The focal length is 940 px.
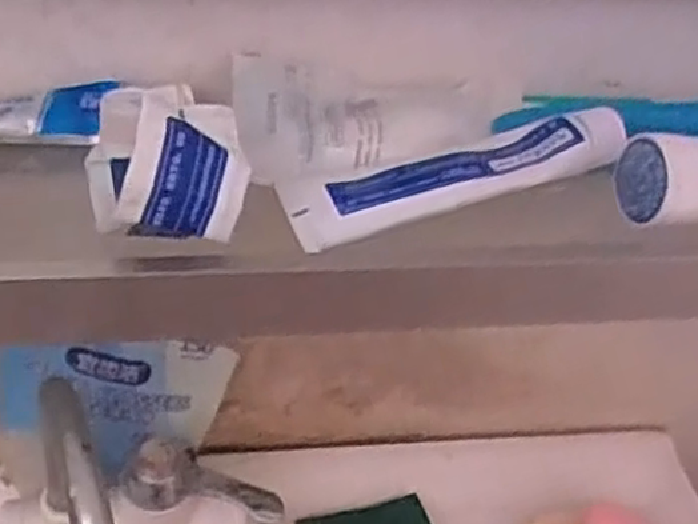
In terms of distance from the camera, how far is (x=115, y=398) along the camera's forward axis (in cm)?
56.3

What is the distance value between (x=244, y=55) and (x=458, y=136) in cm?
11.4

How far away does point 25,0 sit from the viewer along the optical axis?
0.414 m

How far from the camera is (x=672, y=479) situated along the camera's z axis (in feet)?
2.432

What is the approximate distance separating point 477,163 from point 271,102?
10.1 centimetres

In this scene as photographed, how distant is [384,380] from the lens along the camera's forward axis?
0.666 m

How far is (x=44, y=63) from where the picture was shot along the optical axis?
43.6 cm

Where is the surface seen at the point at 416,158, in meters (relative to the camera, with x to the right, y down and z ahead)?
(0.032, -0.050, 0.462)

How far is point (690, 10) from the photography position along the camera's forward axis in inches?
19.69

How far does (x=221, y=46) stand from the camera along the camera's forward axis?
17.70 inches

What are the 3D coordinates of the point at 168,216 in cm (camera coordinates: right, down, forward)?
(-7.0, -1.8, 35.8)

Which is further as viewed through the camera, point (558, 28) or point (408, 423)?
point (408, 423)

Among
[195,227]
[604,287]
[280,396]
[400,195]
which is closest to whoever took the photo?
[195,227]

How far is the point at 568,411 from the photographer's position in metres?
0.747

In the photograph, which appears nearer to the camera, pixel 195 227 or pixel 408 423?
pixel 195 227

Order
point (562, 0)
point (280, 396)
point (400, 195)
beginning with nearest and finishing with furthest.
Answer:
point (400, 195)
point (562, 0)
point (280, 396)

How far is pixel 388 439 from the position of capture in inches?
27.59

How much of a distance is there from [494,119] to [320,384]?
0.819ft

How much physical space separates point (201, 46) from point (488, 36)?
146 mm

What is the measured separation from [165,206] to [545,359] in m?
0.416

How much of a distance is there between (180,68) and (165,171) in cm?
11.3

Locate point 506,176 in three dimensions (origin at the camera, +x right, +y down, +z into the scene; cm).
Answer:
(7.1, -3.9, 43.7)

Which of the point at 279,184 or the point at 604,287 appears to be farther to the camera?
the point at 604,287
